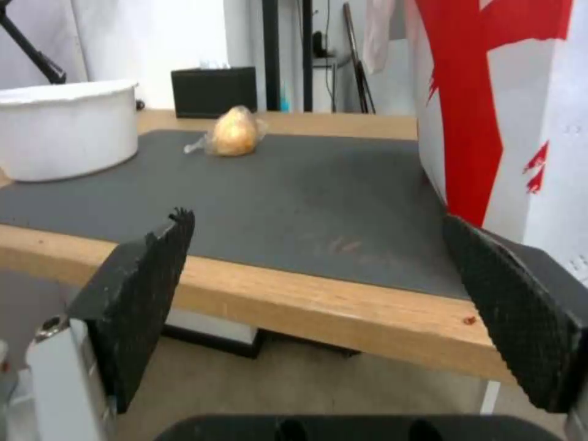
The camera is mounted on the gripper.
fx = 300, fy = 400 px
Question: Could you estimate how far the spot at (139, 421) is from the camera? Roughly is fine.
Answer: 1.08 m

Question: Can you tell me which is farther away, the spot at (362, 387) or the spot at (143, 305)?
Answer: the spot at (362, 387)

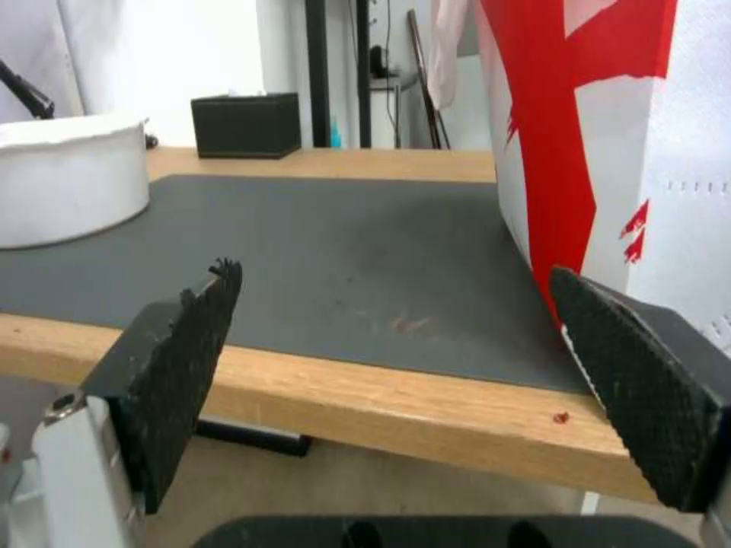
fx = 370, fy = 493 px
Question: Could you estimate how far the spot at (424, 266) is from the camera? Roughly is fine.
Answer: 0.37 m

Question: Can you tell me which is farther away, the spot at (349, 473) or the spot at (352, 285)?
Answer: the spot at (349, 473)

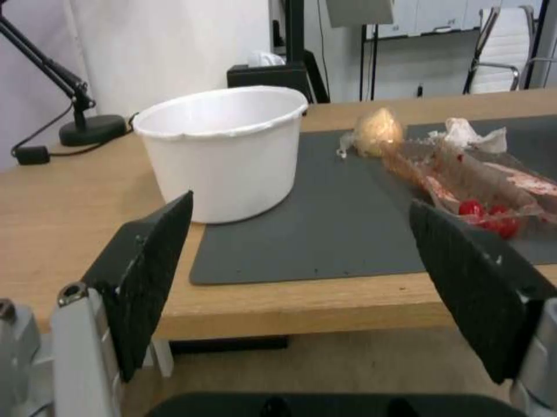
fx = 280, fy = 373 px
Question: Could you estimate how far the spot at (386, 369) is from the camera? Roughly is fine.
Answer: 1.12 m

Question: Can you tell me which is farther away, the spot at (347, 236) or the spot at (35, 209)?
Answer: the spot at (35, 209)

